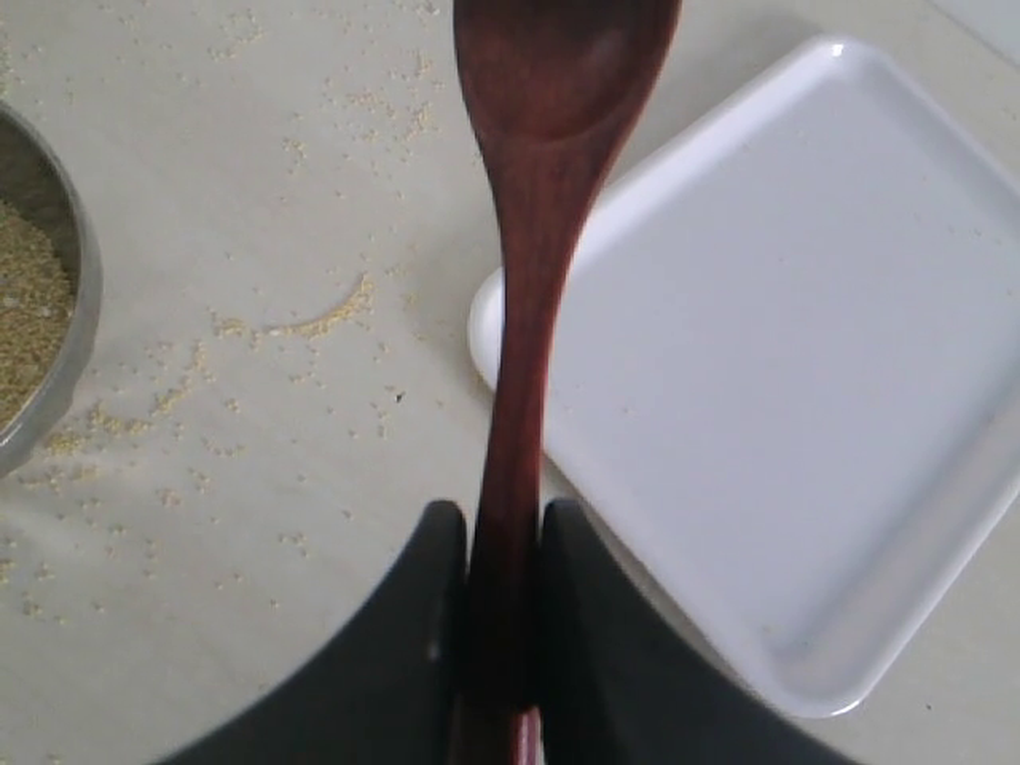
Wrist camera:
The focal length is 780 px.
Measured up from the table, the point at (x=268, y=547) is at 0.000 m.
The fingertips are 0.155 m off the table.
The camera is 0.276 m above the table.
